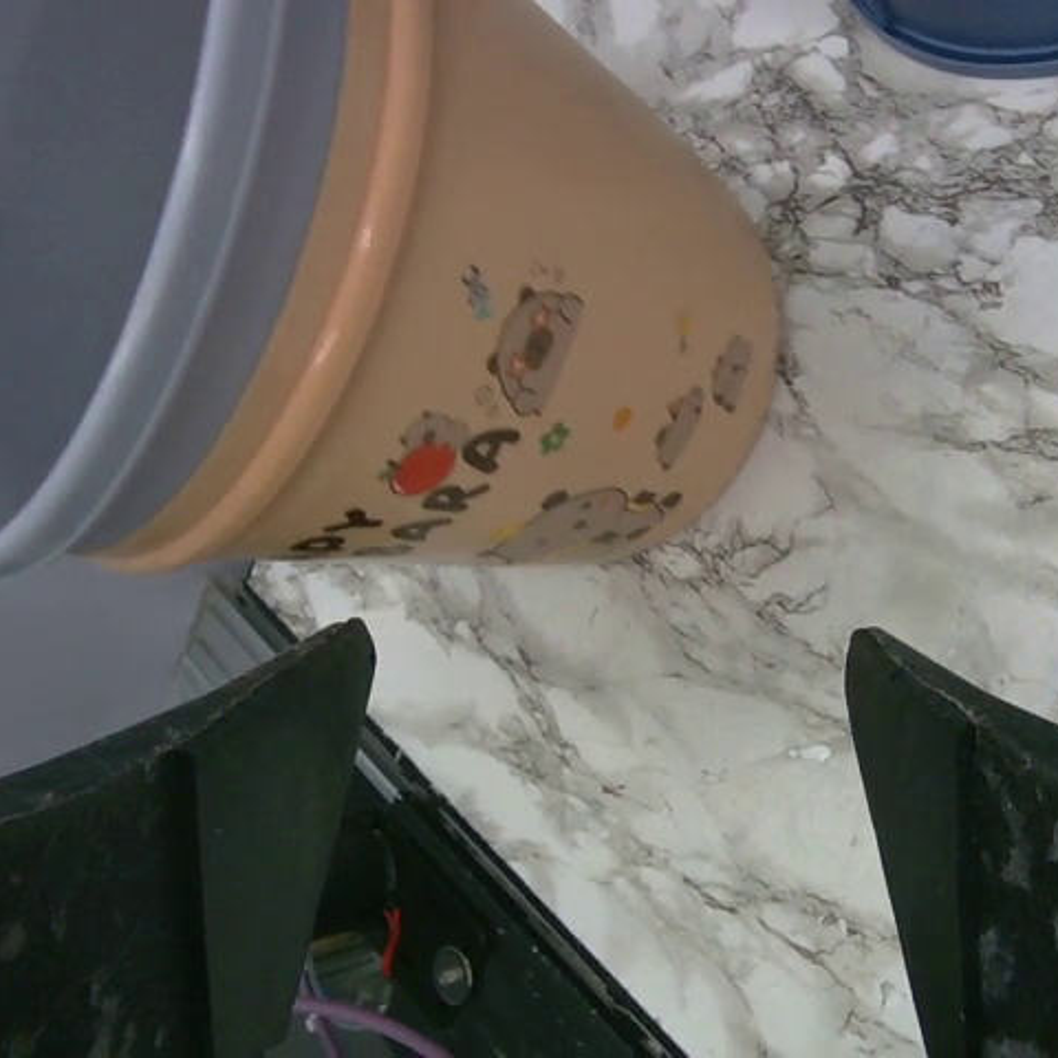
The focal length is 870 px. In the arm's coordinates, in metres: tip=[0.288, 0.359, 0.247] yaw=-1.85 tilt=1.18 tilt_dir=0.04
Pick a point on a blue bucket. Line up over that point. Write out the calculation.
Blue bucket: at (1006, 38)
Where the gripper would land: (988, 678)
Gap right in the image ≈ 0.036 m
Gap up in the image ≈ 0.248 m
Image right, in the arm's axes = (cos(yaw), sin(yaw)) = (cos(-1.85), sin(-1.85)) = (-0.276, -0.961)
Image up, in the arm's axes = (-sin(yaw), cos(yaw)) = (0.961, -0.276)
Move = gap right × image right + gap up × image up = 0.036 × (-0.276, -0.961) + 0.248 × (0.961, -0.276) = (0.228, -0.103) m
Target = tip + move = (0.288, 0.359) + (0.228, -0.103) = (0.516, 0.256) m
Length of the move = √(0.228² + (-0.103)²) = 0.250 m
Lined up to begin with (within 0.02 m)? 0.250 ≥ 0.02, so no
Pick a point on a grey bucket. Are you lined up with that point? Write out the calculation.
Grey bucket: at (128, 153)
Where the gripper would land: (988, 678)
Gap right in the image ≈ -0.218 m
Gap up in the image ≈ 0.189 m
Image right, in the arm's axes = (cos(yaw), sin(yaw)) = (cos(-1.85), sin(-1.85)) = (-0.276, -0.961)
Image up, in the arm's axes = (-sin(yaw), cos(yaw)) = (0.961, -0.276)
Move = gap right × image right + gap up × image up = -0.218 × (-0.276, -0.961) + 0.189 × (0.961, -0.276) = (0.242, 0.157) m
Target = tip + move = (0.288, 0.359) + (0.242, 0.157) = (0.530, 0.516) m
Length of the move = √(0.242² + 0.157²) = 0.288 m
Lined up (within 0.02 m)? 0.288 ≥ 0.02, so no
